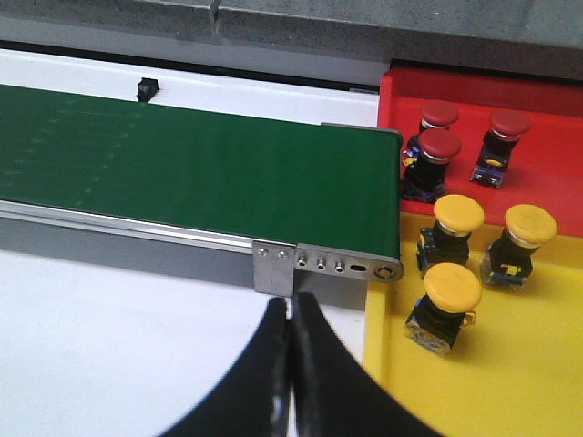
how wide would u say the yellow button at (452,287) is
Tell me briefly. 3.6 cm wide.
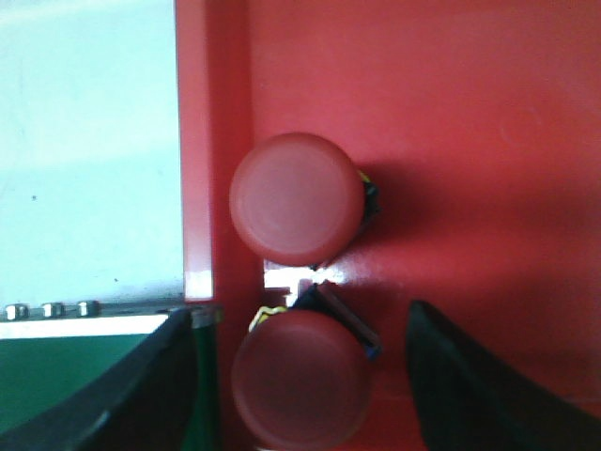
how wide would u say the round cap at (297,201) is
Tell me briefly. 3.9 cm wide.
